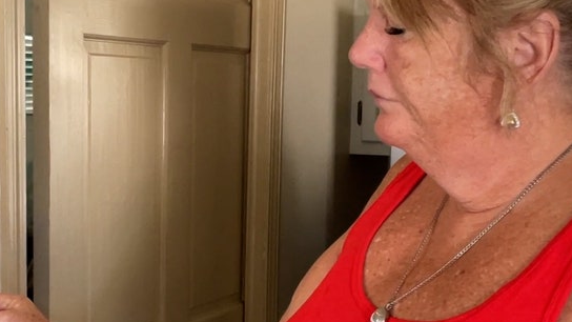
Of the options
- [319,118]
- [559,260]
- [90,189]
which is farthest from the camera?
[319,118]

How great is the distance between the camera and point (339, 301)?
3.47 ft

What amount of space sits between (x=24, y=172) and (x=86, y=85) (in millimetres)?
274

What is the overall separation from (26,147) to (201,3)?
1.90 ft

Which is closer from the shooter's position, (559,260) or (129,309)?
(559,260)

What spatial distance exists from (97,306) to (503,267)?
1.05 metres

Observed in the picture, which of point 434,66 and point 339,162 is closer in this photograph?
point 434,66

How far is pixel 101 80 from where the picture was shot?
179 centimetres

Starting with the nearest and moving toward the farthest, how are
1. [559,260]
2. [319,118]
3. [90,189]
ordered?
[559,260], [90,189], [319,118]

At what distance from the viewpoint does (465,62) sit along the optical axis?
0.95 metres

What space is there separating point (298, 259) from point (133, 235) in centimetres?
90

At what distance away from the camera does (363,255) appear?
1.11 m

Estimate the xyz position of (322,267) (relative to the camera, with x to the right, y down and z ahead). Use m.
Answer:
(0.05, 0.14, 1.22)

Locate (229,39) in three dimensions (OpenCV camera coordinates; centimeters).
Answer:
(-13, -28, 223)

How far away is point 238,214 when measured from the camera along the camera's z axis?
7.60ft

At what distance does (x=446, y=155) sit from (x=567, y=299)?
0.70 ft

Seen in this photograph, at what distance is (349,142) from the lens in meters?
2.73

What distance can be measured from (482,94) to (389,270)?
0.76ft

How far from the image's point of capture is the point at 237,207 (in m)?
2.31

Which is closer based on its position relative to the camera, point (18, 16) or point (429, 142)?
point (429, 142)

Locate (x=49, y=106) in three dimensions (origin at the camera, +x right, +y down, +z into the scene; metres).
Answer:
(-0.42, -0.10, 1.66)

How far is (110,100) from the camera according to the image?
5.98ft

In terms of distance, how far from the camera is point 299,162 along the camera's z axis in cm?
265
